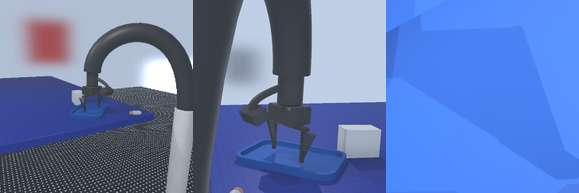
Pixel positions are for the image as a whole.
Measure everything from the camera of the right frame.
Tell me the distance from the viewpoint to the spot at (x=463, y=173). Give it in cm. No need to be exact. 11 centimetres
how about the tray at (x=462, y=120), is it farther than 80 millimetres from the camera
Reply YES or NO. YES
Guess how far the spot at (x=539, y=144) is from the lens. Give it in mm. 110 millimetres
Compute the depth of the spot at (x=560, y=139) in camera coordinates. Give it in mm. 110 millimetres
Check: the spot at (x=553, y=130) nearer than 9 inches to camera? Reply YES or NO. YES
